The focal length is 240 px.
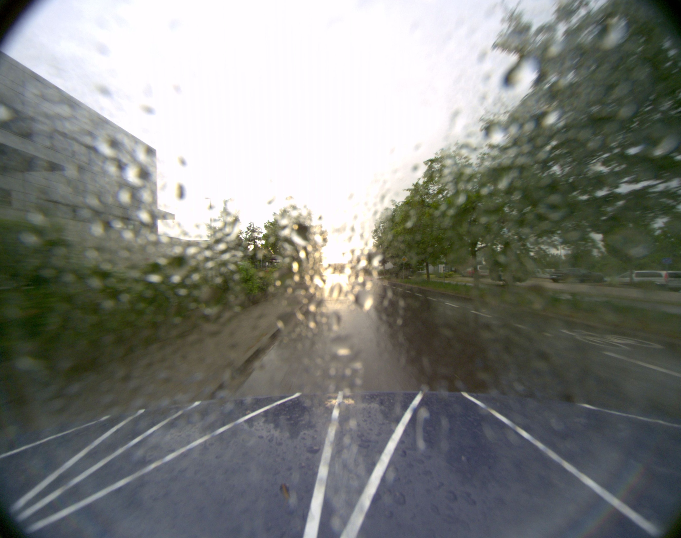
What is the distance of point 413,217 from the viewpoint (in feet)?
43.2

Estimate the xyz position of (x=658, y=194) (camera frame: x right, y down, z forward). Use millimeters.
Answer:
(7293, -1770, 5507)

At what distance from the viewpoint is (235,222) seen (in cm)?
1414

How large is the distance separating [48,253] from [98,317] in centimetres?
147

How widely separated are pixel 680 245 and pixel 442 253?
3106 inches

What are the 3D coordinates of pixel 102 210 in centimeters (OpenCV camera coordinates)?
(-1562, -397, 1563)

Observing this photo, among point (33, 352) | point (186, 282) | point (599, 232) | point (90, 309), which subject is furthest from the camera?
point (599, 232)

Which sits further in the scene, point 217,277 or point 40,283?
point 217,277

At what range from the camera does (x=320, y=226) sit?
34330 millimetres

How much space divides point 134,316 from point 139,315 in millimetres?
80

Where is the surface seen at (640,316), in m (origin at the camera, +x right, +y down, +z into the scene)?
(7.92, 1.19, 6.35)

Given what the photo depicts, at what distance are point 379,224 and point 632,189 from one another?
1536 cm

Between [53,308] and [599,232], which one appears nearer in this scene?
[53,308]

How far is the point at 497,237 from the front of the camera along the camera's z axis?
442 inches

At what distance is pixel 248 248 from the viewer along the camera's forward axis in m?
54.7

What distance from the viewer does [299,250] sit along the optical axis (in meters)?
33.1

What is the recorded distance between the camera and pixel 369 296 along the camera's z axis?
1441cm

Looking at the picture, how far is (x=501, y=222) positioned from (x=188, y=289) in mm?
10185

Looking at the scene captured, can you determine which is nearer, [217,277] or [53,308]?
[53,308]

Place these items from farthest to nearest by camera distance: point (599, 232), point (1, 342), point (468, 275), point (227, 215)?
point (468, 275)
point (227, 215)
point (599, 232)
point (1, 342)

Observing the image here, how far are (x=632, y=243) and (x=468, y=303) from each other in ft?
65.9

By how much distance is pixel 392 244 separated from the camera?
69.0 ft

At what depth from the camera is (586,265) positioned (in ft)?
159
